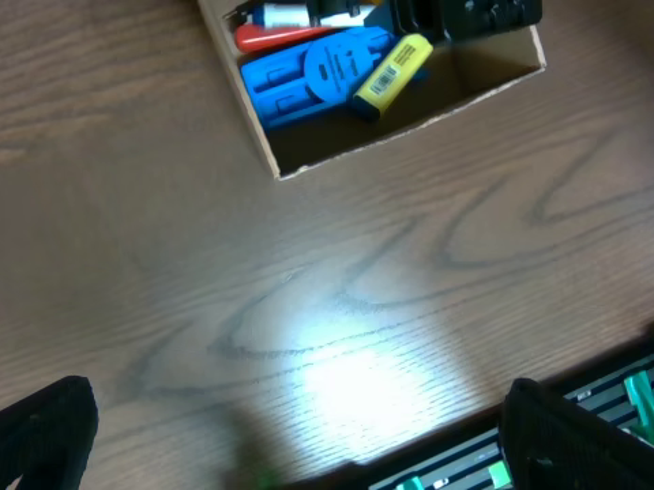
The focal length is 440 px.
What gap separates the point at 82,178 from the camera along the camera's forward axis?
34.7 cm

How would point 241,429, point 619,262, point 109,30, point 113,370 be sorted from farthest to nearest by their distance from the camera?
point 619,262 → point 241,429 → point 113,370 → point 109,30

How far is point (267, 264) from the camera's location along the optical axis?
0.382m

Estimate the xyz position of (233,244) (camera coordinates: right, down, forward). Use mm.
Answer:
(-81, -1, 375)

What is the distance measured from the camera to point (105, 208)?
0.353m

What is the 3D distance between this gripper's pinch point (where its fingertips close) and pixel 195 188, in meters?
0.299

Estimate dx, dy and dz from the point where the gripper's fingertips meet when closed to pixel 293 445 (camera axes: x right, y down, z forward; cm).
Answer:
(-2.4, 15.3, 31.4)

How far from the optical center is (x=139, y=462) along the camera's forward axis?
1.268ft

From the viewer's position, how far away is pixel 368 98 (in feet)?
1.078

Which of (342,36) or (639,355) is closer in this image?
(342,36)

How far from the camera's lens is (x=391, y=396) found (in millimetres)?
418

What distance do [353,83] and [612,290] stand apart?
0.318 m

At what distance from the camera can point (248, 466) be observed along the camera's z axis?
404 mm

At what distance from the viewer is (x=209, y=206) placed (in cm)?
36.7

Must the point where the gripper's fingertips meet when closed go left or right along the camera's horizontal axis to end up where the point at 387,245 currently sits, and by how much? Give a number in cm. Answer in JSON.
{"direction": "right", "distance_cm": 6.1}

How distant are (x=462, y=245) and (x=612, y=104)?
0.608 feet

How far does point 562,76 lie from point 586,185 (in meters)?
0.101

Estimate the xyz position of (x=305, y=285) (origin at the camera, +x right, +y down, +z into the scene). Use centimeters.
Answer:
(-1.9, 3.5, 39.0)

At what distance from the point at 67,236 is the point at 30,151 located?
7.3 centimetres

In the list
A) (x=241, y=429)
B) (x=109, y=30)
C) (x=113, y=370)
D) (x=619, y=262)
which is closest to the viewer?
(x=109, y=30)

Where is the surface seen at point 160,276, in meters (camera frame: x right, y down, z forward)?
(-0.143, 0.027, 0.368)

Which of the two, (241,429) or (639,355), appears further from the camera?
(639,355)

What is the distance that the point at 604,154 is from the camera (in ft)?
1.377

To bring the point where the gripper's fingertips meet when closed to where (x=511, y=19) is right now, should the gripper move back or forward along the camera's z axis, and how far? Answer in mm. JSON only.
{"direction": "forward", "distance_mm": 136}

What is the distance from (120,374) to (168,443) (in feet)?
0.251

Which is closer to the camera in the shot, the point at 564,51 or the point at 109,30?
the point at 109,30

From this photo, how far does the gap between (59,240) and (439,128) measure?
0.336 meters
